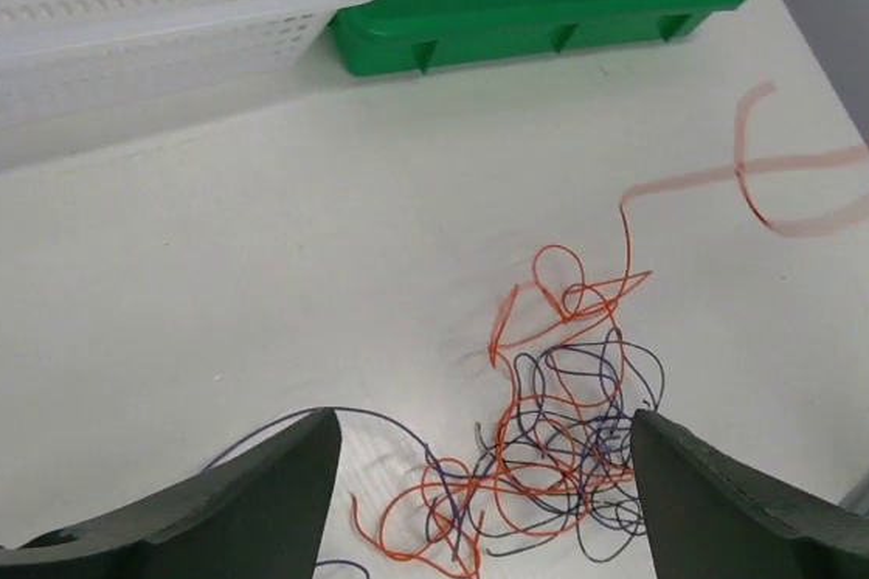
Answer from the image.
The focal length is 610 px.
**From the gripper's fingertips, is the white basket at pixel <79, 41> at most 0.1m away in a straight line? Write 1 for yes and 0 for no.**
0

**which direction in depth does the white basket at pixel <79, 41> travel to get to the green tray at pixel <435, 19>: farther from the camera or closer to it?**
farther

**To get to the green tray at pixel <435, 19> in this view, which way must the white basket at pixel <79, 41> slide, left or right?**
right

